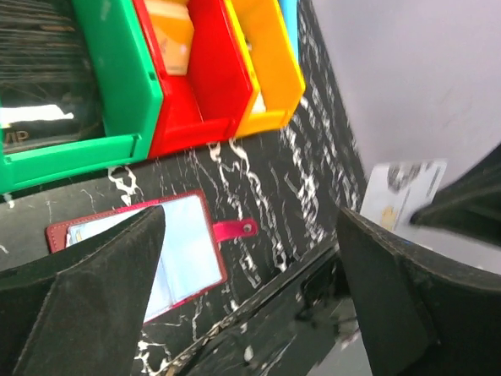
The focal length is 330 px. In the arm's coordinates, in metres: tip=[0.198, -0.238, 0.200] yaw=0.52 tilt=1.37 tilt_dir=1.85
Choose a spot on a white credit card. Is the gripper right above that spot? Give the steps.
White credit card: at (401, 188)
Going straight down, the gripper lands at: (74, 254)
Gap right in the picture: about 0.112 m
Gap up in the picture: about 0.037 m
Picture right, in the arm's axes = (cos(yaw), sin(yaw)) = (cos(0.52), sin(0.52)) = (0.868, 0.497)
Picture up, in the arm's axes = (-sin(yaw), cos(yaw)) = (-0.497, 0.868)
Move = gap right * picture right + gap up * picture up = 0.112 * (0.868, 0.497) + 0.037 * (-0.497, 0.868) = (0.079, 0.088) m
New position = tip + move = (0.198, -0.238) + (0.079, 0.088) = (0.277, -0.150) m
Length of the move = sqrt(0.079^2 + 0.088^2) = 0.118 m
Lined up (within 0.02 m)? 0.118 >= 0.02, so no
